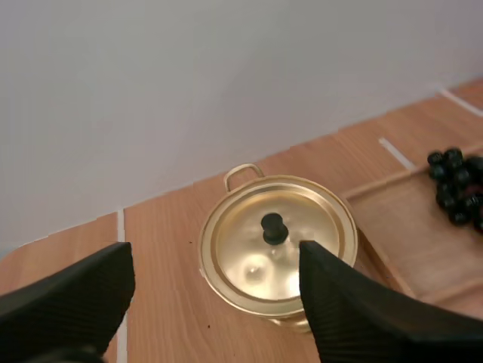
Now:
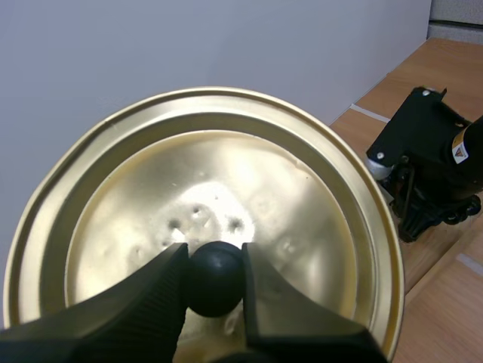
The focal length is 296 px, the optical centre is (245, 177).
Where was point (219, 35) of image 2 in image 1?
out of view
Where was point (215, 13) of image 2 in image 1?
out of view
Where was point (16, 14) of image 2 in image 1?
out of view
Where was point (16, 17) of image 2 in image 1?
out of view
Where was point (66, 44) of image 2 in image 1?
out of view
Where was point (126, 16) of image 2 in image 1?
out of view
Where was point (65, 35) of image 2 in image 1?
out of view
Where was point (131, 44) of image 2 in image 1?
out of view
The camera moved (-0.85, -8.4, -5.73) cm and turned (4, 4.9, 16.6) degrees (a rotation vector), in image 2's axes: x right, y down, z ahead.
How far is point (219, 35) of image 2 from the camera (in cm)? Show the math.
Same point in image 1: out of view, so can't triangulate
Depth ≈ 36.8 cm
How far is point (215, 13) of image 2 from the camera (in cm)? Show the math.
Same point in image 1: out of view, so can't triangulate
Depth ≈ 35.0 cm
